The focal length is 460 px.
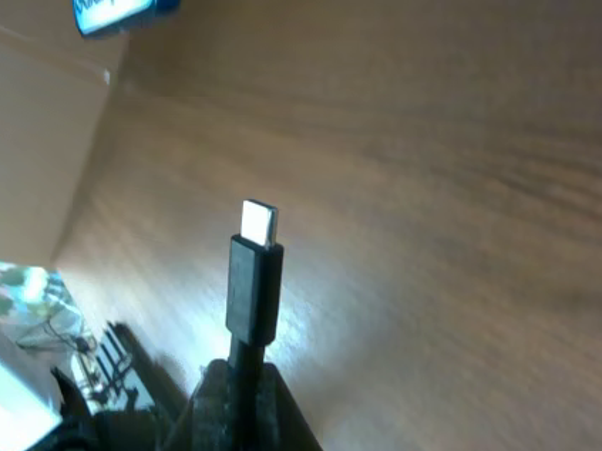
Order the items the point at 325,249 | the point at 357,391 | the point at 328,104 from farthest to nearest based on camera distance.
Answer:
the point at 328,104, the point at 325,249, the point at 357,391

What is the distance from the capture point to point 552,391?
0.273 m

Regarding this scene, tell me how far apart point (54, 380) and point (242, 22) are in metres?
0.463

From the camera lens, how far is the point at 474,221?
0.323 metres

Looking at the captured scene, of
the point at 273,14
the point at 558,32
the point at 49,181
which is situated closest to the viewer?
the point at 558,32

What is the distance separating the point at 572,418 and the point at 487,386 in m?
0.045

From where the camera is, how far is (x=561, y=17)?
315mm

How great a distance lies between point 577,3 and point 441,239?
0.567 ft

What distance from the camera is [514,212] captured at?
30.8cm

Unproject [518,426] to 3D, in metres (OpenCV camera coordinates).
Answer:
(0.123, 0.115, 0.281)

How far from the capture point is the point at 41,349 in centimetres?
226.9

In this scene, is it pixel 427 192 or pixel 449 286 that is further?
pixel 427 192

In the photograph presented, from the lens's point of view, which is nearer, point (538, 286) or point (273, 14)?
point (538, 286)

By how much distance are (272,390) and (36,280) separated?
8.580 feet

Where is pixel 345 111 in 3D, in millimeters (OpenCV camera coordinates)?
(39, -104, 425)

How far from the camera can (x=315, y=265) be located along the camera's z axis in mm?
409

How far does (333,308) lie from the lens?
386 mm

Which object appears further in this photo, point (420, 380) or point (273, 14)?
point (273, 14)

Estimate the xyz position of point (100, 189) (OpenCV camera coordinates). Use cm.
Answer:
(-35.3, -6.3, 77.8)

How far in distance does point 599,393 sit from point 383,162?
207mm

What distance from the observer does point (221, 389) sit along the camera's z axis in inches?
3.07

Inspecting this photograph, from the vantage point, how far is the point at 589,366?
26.5 cm

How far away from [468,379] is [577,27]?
232 mm
